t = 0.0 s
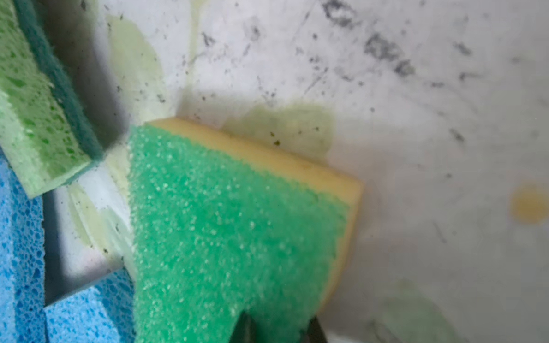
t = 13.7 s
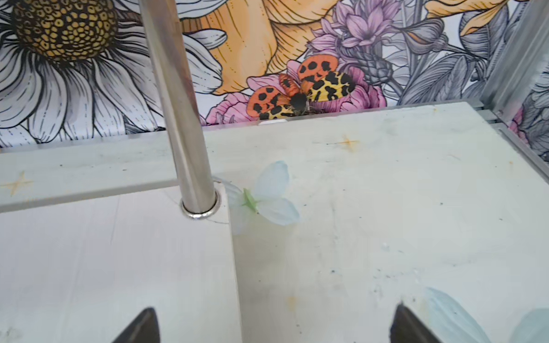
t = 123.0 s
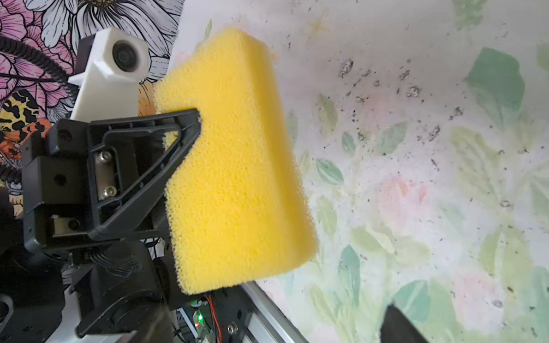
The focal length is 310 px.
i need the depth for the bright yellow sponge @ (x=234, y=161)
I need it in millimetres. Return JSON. {"result_mm": 152}
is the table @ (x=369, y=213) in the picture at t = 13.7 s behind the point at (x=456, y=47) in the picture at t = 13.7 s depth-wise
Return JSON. {"result": false}
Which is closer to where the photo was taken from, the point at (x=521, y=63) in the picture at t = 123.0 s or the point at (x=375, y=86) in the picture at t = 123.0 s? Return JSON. {"result": "point at (x=521, y=63) in the picture at t = 123.0 s"}
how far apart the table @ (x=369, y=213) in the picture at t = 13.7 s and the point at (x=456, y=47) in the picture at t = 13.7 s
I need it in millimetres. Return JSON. {"result_mm": 272}
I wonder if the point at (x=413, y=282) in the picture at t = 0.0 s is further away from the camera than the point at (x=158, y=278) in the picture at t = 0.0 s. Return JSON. {"result": false}
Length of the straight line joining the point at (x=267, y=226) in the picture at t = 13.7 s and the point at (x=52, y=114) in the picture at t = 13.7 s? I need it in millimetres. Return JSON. {"result_mm": 299}
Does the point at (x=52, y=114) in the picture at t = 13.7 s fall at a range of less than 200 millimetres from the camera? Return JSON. {"result": false}
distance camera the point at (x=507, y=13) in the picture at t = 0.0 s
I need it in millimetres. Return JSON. {"result_mm": 59}
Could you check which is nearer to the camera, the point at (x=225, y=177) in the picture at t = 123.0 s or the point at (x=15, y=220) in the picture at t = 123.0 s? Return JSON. {"result": "point at (x=225, y=177) in the picture at t = 123.0 s"}
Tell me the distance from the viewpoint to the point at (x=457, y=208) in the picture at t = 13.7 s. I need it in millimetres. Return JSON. {"result_mm": 326}
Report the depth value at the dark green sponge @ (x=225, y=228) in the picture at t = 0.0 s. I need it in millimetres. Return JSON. {"result_mm": 88}
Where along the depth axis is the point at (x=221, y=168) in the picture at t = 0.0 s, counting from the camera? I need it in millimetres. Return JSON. {"result_mm": 85}
